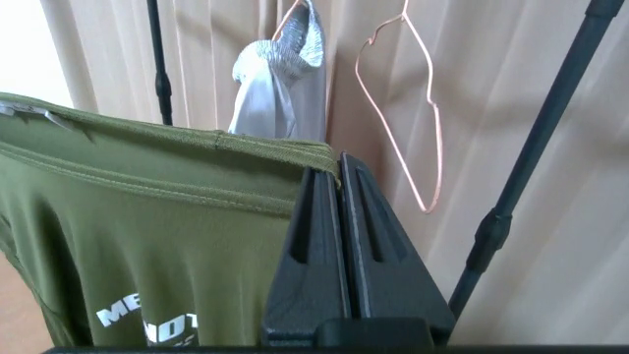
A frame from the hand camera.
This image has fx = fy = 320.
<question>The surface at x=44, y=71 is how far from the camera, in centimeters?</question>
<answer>127 centimeters.</answer>
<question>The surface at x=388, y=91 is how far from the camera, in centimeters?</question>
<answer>66 centimeters.</answer>
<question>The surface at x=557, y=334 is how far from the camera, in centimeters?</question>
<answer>70 centimeters.</answer>
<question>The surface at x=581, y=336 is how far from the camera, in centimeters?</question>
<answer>68 centimeters.</answer>
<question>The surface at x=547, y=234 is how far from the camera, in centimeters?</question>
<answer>62 centimeters.</answer>
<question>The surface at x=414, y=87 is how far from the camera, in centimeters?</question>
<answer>63 centimeters.</answer>
